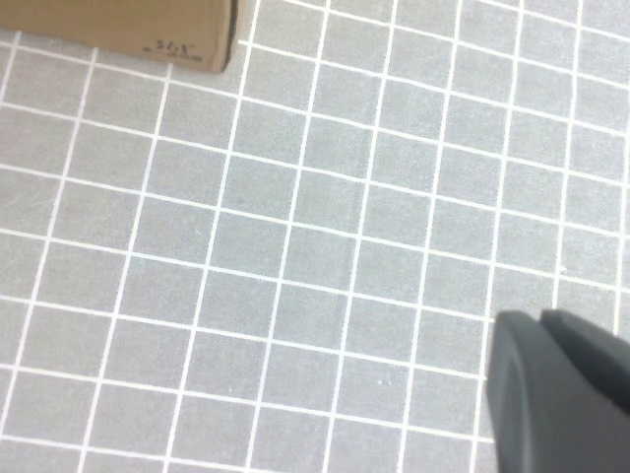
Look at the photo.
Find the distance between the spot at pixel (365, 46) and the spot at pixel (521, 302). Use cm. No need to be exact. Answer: 21 cm.
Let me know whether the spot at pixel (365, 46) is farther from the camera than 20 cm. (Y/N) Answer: Y.
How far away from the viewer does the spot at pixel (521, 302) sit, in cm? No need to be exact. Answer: 41 cm.
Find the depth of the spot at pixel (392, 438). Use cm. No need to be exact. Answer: 38 cm.
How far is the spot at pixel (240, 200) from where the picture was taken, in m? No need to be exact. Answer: 0.39 m.
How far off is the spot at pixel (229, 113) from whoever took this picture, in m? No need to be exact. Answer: 0.40 m.
